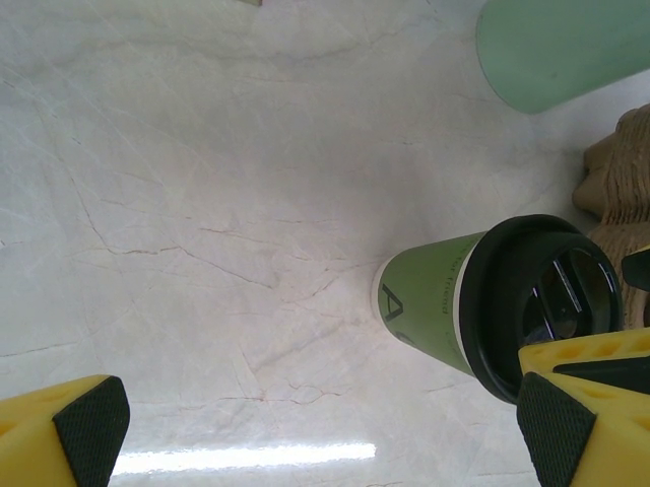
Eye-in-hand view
Input: How much depth separates the point at (189, 381) from the point at (635, 229) (centimetres)?
Output: About 5 centimetres
Input: The point at (557, 31) is how far from the camera (centimetres)?
Output: About 26 centimetres
Input: I need to know which is nearer the camera, the point at (587, 295) or the point at (425, 362).
Output: The point at (587, 295)
Input: From this vantage point, how far off is the point at (358, 250) (centimetres)?
Output: About 27 centimetres
Input: quick q: the point at (181, 207) under 40 centimetres from the cam? (Y/N)
Output: Y
Input: Give the 3D distance separating the point at (587, 295) and the point at (425, 362). Report lengths in centimetres.
Output: About 13 centimetres
